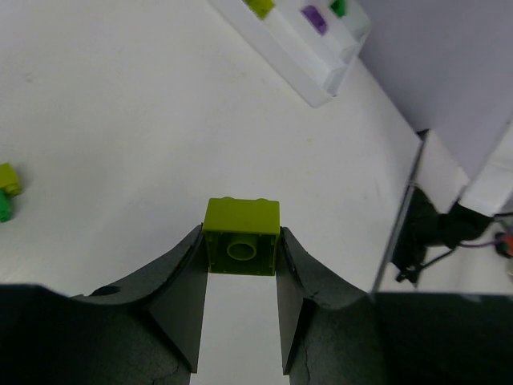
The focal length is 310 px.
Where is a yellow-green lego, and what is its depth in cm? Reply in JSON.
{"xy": [241, 228], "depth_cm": 12.8}
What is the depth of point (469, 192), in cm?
49.7
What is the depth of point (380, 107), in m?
0.676
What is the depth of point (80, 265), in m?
0.310
